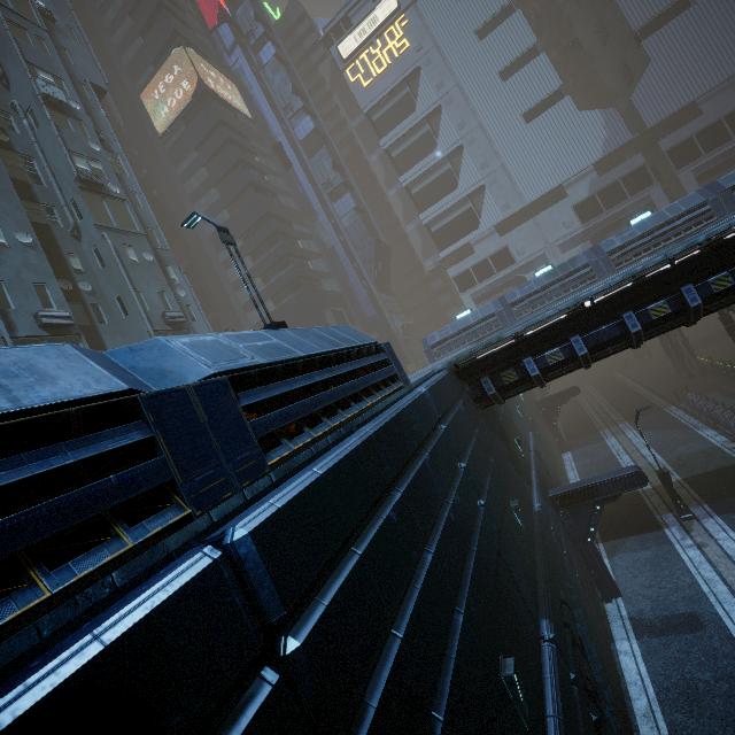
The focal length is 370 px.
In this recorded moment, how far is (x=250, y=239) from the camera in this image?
1638 inches

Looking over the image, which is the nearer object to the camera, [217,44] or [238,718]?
[238,718]

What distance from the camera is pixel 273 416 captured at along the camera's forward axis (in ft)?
14.5

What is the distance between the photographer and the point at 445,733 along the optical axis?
12.3 ft

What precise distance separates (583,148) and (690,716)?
1978 inches

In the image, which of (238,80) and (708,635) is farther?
(238,80)

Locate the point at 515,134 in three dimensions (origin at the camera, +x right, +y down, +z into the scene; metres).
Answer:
(18.08, -28.50, 45.03)

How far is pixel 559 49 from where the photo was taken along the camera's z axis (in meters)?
60.8

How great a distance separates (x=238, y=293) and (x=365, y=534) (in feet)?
143

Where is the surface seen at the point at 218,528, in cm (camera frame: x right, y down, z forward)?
(-129, 140, 318)

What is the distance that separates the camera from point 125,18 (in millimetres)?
44469

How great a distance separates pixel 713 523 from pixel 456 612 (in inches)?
744

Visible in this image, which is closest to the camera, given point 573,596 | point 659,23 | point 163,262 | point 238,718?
point 238,718

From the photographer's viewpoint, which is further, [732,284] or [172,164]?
[172,164]

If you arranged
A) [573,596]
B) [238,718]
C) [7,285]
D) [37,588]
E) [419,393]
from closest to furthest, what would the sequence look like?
[37,588], [238,718], [419,393], [573,596], [7,285]

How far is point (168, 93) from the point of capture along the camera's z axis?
43.3m

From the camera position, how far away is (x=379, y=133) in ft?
176

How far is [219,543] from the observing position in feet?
9.59

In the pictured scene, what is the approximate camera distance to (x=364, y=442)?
16.5ft

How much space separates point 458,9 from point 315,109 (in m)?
21.6

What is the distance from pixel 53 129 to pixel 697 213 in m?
35.5

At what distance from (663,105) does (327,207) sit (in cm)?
3894

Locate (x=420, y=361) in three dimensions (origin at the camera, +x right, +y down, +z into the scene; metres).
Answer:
(7.37, -0.87, 50.69)
